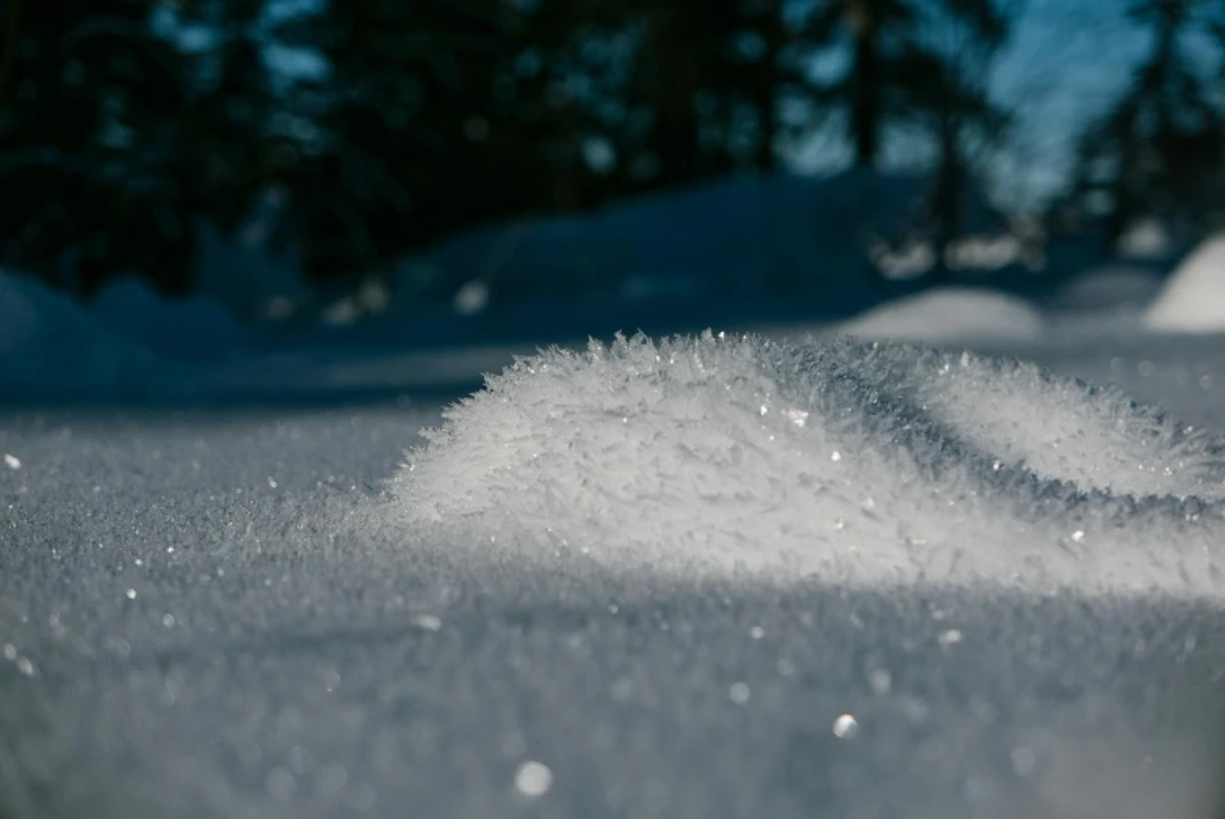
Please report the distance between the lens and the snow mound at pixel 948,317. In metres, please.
3.706 metres
